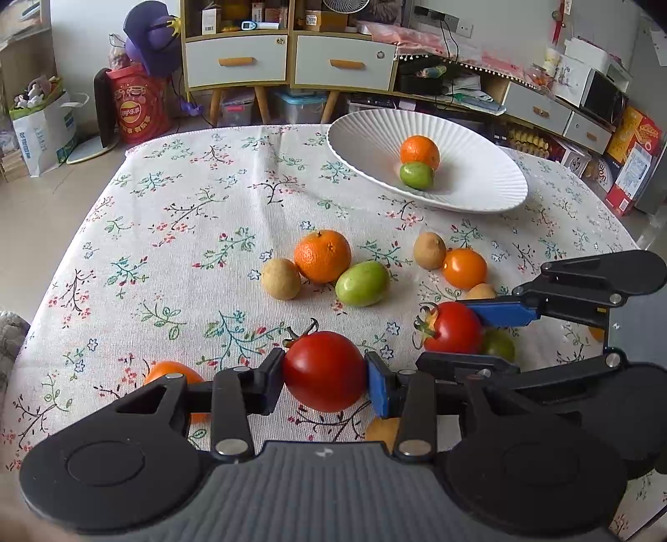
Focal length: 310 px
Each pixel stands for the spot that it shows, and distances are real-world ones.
The spot at x=82, y=381 lies at a distance from the spot at x=144, y=293 of about 3.1 inches.
Comparing how far the spot at x=82, y=381 and the spot at x=520, y=131 are from the camera, the nearer is the spot at x=82, y=381.
The spot at x=144, y=293 appears at a camera distance of 7.6 inches.
The spot at x=498, y=131 is at a depth of 44.6 inches.
The range from the camera to the spot at x=307, y=24 is 31.7 inches.
The spot at x=182, y=347 is at a depth of 6.8 inches.
The estimated depth of the spot at x=388, y=113 from the camera is 13.2 inches.
